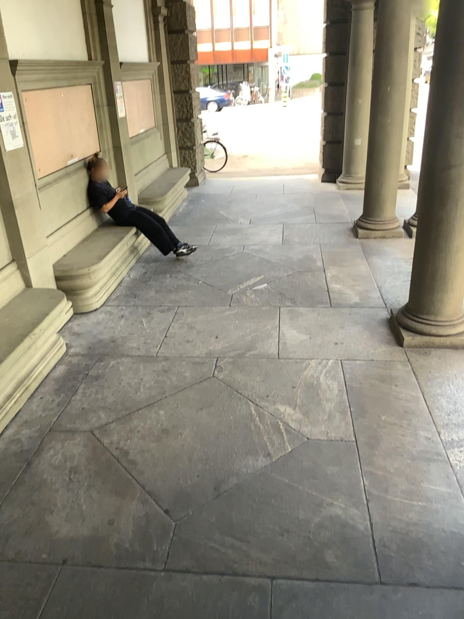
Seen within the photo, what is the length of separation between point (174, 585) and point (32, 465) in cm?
124

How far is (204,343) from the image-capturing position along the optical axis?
4.44 meters

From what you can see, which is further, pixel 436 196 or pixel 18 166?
pixel 18 166

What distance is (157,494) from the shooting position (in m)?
2.85

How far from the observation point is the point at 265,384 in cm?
383

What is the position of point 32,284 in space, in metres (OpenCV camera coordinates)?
(-1.72, -0.22, 4.48)

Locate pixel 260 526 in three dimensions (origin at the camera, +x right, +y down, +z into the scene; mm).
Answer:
(143, 1093, 2635)

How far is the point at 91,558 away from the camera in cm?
249

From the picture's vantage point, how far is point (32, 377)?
12.0ft

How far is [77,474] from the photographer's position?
9.89 ft

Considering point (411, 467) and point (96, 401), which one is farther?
point (96, 401)

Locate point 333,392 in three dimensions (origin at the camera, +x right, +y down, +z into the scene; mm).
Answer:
(725, 587, 3716)

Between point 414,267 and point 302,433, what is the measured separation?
1.71 m

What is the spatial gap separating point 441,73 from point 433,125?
37 centimetres

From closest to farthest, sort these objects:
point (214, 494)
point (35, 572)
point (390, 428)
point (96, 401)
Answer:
1. point (35, 572)
2. point (214, 494)
3. point (390, 428)
4. point (96, 401)

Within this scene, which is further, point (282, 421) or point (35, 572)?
point (282, 421)

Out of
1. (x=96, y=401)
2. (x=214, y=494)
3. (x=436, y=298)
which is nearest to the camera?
(x=214, y=494)

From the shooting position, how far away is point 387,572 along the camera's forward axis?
237 cm

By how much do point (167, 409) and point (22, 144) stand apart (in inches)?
95.6

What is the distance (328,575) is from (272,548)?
29cm

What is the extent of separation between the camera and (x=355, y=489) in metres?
2.84

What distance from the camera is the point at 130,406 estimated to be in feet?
11.9

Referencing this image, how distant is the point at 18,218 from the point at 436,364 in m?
3.49
